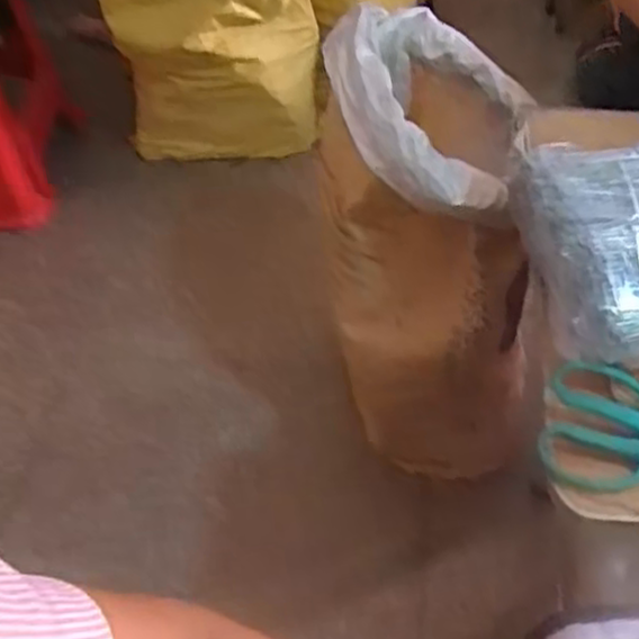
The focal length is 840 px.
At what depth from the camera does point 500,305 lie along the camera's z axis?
1029 mm

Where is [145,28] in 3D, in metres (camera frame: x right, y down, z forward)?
(-0.308, -0.523, 1.523)

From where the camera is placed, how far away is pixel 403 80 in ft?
3.815

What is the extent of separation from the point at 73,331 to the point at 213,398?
0.306 meters

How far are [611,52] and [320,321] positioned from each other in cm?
91.9

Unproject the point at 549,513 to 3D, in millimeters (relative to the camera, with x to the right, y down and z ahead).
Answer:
(316, 264, 1150)

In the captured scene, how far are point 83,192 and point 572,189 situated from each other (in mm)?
1338

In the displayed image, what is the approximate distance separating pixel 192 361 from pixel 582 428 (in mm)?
1077

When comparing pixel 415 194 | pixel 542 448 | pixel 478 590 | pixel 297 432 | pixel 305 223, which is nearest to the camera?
pixel 542 448

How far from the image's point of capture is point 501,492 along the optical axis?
47.16 inches

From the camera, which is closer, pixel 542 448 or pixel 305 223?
pixel 542 448

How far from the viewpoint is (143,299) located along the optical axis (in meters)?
1.658

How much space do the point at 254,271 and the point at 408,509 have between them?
63.7 centimetres

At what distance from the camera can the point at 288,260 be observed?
1.701 meters

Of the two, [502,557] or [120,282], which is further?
[120,282]

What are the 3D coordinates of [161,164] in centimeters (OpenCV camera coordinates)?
(-32.4, -32.6, 179.4)

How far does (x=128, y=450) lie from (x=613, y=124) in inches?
35.43

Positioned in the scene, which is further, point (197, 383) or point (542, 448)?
point (197, 383)

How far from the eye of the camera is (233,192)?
179.9 centimetres

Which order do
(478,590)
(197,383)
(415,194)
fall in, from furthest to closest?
1. (197,383)
2. (478,590)
3. (415,194)

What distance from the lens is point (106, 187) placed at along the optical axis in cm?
180.2

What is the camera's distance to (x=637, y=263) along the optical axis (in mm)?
602

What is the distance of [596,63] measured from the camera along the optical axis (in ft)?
5.979
